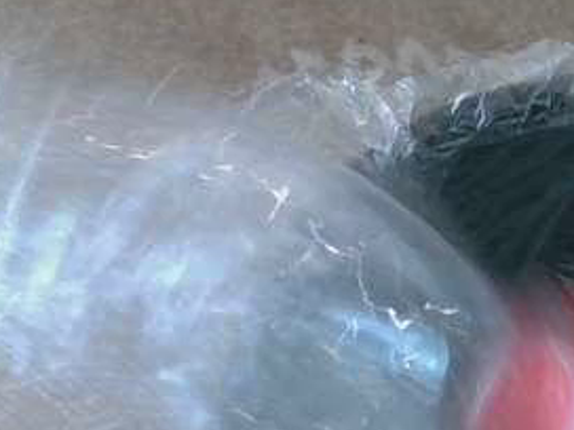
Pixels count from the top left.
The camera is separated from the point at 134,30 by 603 mm.
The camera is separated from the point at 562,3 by 773 mm.
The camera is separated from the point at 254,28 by 640 mm.
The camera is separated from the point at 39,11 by 587 mm.
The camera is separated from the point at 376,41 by 672 mm.
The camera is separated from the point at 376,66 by 654 mm.
